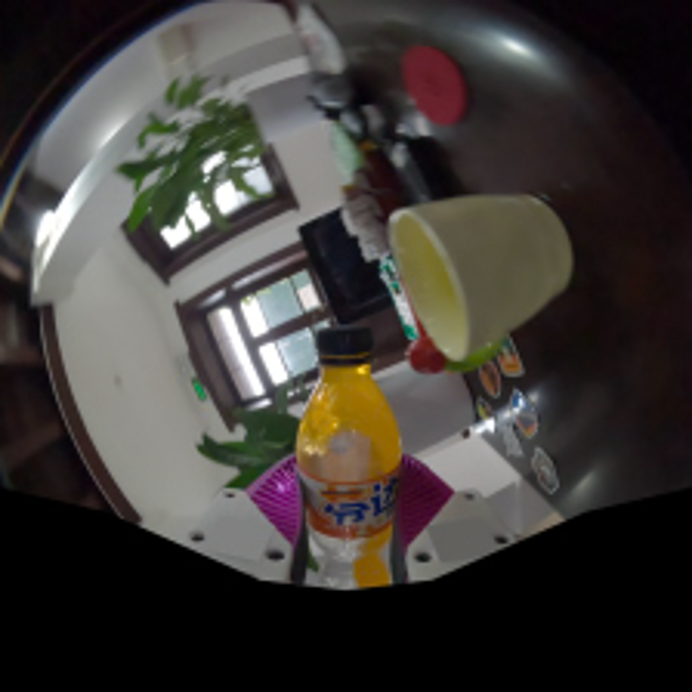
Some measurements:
- how far away is the pale yellow-green cup at pixel (480, 267) from the camera in this shot
Use cm.
- 11 cm
- Guess how far pixel (387, 236) is from the lens. Use cm.
- 40 cm
- Depth check: which is nearer the camera, pixel (254, 301) or pixel (418, 137)?
- pixel (418, 137)
- I want to know how far pixel (279, 159) is from the pale yellow-green cup at pixel (480, 267). Use cm.
- 341 cm
- In this picture, how far from the camera is pixel (202, 329)? Use cm.
- 356 cm
- how far behind pixel (449, 424), depth-wise, is pixel (279, 159)? Use cm.
- 214 cm
